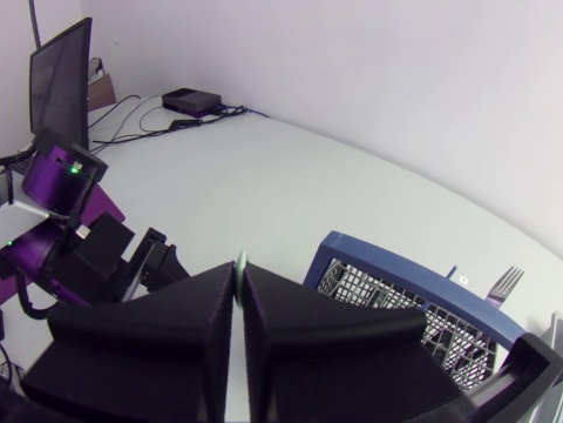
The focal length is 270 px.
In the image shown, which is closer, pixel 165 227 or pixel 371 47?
pixel 165 227

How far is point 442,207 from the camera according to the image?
1.726 feet

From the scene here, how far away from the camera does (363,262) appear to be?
0.518 ft

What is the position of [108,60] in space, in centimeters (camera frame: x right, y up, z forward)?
(-122.2, 110.4, 140.8)

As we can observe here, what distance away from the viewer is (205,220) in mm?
480

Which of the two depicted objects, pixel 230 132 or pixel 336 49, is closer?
pixel 336 49

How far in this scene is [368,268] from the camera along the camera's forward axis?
0.157m

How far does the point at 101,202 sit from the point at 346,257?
553mm

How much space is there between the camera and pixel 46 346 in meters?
0.247

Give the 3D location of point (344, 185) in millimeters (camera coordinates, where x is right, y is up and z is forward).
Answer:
(138, 56, 572)

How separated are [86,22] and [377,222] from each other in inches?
32.78

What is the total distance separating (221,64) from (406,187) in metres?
0.742

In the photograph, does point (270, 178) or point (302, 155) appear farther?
point (302, 155)

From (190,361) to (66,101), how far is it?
84.5 cm

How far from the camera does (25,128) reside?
4.615ft

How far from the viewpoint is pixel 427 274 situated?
0.462 ft

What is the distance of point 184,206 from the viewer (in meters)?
0.506

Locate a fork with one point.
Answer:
(506,282)
